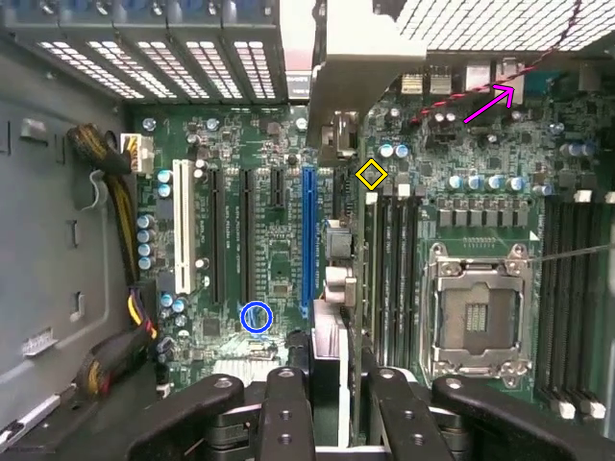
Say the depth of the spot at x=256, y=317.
25.6 centimeters
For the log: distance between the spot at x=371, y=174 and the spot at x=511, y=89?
9.5 centimeters
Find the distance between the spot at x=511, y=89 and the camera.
22.1 centimeters
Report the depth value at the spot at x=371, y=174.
25.2 centimeters
